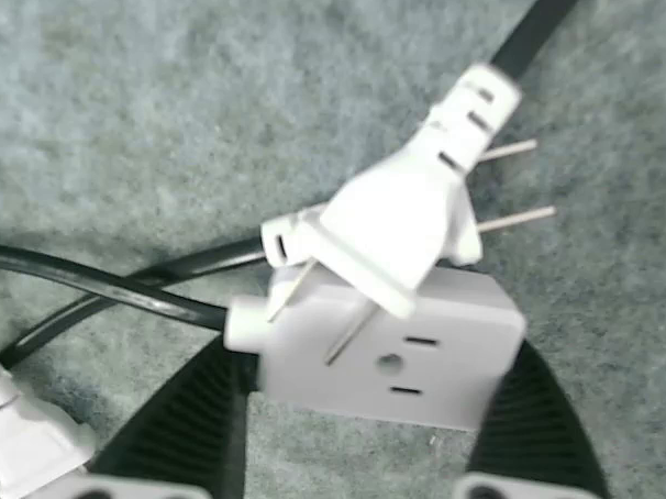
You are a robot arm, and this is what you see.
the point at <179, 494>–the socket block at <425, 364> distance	4.9 cm
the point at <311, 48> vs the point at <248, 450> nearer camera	The point at <311, 48>
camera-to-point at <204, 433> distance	8.9 cm
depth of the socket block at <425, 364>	9.7 cm
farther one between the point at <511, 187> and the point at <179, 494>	The point at <511, 187>
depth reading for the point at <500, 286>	11.0 cm
